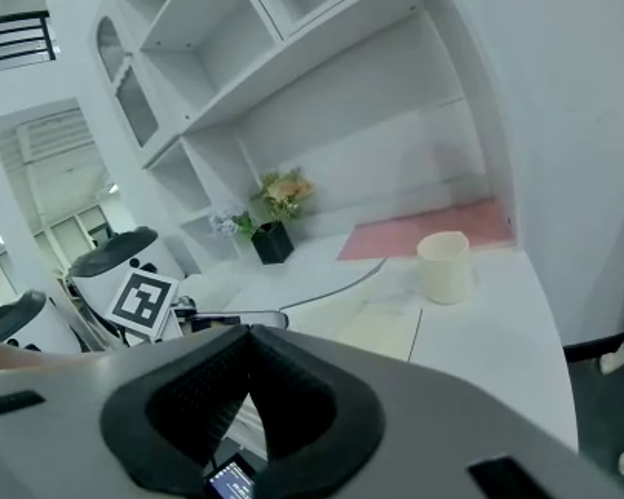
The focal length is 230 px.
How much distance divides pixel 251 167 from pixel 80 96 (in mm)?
1765

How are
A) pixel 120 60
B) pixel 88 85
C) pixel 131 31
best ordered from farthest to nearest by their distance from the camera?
pixel 88 85 → pixel 120 60 → pixel 131 31

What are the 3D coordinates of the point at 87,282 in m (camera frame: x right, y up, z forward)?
(-1.045, -0.202, 0.792)

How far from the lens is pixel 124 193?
52.58 inches

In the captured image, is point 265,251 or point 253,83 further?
point 265,251

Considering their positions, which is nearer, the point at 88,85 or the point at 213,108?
the point at 213,108

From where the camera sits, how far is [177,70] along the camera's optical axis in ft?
1.748

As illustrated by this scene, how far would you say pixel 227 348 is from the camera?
0.295 ft

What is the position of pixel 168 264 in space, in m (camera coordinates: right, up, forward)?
(-0.771, -0.100, 1.119)

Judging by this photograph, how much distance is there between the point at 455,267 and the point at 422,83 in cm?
44.8

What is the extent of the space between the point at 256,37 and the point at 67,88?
1946mm

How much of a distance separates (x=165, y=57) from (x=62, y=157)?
10.613 feet

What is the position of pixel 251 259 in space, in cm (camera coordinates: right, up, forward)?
(-19.6, -3.6, 75.8)

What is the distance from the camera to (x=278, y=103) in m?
0.639

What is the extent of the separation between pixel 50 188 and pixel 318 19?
185.44 inches

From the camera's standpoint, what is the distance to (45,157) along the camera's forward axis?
156.3 cm

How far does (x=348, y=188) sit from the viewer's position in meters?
0.710

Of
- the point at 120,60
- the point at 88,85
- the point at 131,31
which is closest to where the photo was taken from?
the point at 131,31

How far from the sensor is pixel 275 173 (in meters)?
0.766

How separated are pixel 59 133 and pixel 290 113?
2924 mm

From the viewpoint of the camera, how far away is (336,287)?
0.534m

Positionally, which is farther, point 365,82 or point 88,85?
point 88,85

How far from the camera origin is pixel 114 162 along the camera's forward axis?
118.7 centimetres
